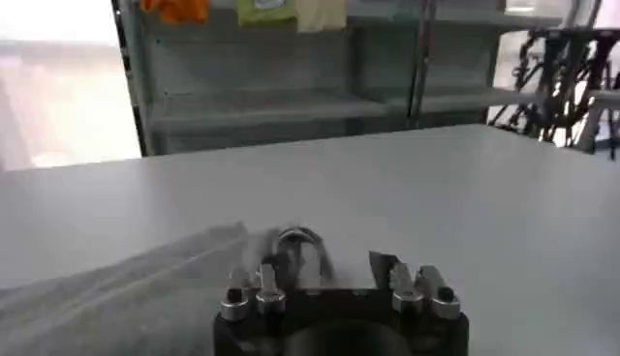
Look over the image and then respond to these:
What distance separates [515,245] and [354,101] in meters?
1.117

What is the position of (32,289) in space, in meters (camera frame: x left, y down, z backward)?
(0.215, 0.083, -0.245)

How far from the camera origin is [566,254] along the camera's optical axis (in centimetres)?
31.5

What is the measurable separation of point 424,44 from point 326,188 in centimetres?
94.5

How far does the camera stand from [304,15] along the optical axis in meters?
1.042

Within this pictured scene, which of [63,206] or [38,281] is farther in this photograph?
[63,206]

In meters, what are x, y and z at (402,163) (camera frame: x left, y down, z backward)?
(-0.154, -0.030, -0.537)

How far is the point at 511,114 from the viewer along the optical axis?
2.186 m

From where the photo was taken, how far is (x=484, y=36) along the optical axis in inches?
72.14

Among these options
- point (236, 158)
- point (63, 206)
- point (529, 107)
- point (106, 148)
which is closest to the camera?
point (63, 206)

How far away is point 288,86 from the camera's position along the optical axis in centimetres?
151.2

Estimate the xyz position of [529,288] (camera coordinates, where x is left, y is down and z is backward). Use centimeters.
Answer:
(-18.6, 9.1, -27.0)

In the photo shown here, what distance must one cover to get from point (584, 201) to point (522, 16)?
1465 mm

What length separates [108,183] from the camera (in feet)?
1.427

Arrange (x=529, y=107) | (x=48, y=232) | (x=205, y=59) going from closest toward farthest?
(x=48, y=232), (x=205, y=59), (x=529, y=107)

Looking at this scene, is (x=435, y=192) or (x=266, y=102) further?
(x=266, y=102)

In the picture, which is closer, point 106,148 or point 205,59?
point 205,59

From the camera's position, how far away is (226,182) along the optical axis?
0.450 m

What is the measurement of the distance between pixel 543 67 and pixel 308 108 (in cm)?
156.3

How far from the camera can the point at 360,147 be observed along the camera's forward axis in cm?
60.7

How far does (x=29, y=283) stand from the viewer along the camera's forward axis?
254 millimetres

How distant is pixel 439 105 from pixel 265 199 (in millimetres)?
1251

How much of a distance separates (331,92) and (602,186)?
1.177 meters
